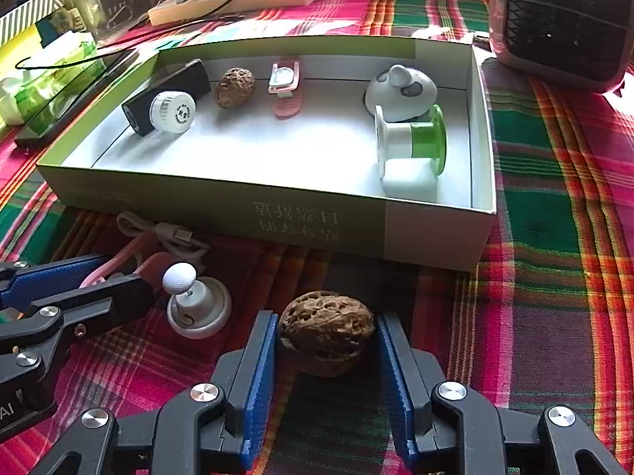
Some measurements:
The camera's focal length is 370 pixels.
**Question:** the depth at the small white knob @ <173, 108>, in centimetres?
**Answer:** 21.0

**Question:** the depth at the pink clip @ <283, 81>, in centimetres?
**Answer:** 20.7

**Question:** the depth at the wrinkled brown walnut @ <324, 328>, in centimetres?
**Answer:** 10.4

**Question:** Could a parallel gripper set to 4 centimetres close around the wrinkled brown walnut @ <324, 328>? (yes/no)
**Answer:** yes

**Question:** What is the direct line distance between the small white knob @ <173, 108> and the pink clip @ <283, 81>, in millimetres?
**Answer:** 71

